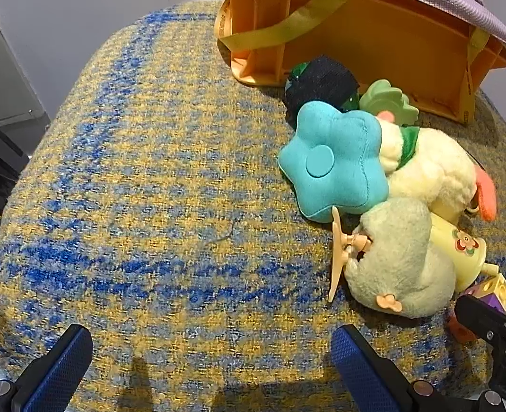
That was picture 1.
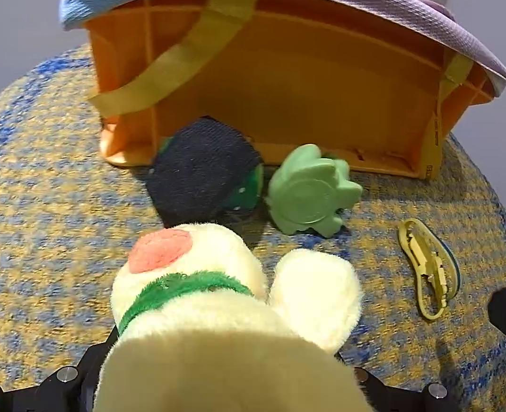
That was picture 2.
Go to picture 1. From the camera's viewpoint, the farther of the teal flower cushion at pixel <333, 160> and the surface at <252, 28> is the surface at <252, 28>.
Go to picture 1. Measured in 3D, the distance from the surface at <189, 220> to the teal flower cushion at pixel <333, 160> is 9 centimeters.
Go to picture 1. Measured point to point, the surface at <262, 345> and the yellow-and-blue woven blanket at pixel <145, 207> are 11 centimeters apart.
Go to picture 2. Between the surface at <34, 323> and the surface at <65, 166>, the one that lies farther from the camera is the surface at <65, 166>.
